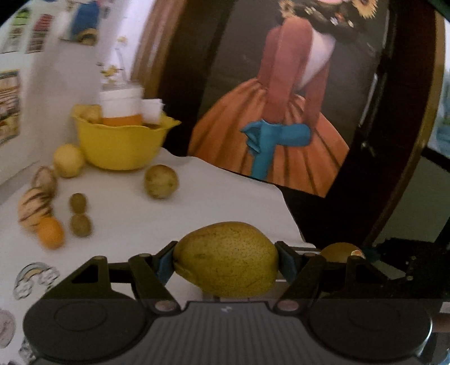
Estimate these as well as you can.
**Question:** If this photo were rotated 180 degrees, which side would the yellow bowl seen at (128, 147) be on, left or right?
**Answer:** Right

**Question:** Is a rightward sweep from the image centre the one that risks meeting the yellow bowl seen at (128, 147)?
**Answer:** No

